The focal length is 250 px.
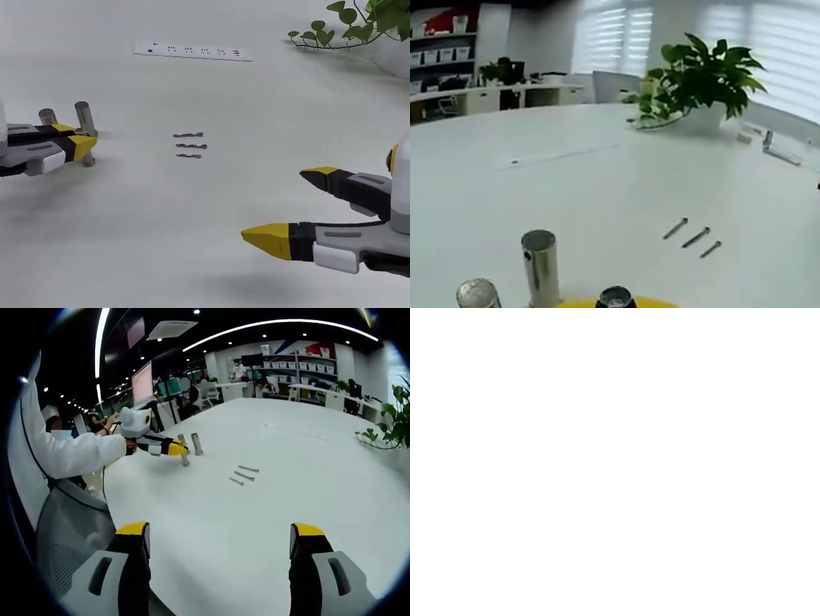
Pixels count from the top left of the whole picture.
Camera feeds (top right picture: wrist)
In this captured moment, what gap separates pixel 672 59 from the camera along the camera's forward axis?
840 millimetres

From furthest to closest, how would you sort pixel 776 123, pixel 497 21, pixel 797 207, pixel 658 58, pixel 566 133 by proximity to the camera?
1. pixel 497 21
2. pixel 658 58
3. pixel 776 123
4. pixel 566 133
5. pixel 797 207

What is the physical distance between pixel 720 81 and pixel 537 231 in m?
0.781

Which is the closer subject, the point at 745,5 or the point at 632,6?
the point at 745,5

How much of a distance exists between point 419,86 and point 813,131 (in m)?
5.837

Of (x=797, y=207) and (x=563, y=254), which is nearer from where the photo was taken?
(x=563, y=254)

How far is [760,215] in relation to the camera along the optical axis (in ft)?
1.014

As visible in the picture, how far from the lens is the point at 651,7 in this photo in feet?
9.287

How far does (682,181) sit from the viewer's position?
0.397 m

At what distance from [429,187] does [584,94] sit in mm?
3105

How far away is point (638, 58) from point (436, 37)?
385.2 cm

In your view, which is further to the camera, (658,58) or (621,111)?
(658,58)

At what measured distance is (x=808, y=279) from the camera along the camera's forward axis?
178 mm

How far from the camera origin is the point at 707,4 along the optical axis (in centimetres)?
229.2

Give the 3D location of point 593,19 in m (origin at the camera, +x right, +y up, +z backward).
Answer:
(-0.337, 2.258, -3.623)

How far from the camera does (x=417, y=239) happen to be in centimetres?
17.8

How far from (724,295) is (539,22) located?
230.78 inches

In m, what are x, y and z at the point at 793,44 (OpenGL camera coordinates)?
(1.695, 1.139, -1.727)

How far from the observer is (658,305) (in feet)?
0.284

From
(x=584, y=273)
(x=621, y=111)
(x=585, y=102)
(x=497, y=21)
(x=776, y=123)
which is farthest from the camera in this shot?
(x=497, y=21)

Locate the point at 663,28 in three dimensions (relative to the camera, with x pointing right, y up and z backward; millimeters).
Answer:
(594, 1598, -2759)

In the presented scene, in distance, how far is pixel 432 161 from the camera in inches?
14.62

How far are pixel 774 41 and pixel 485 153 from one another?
101.59 inches
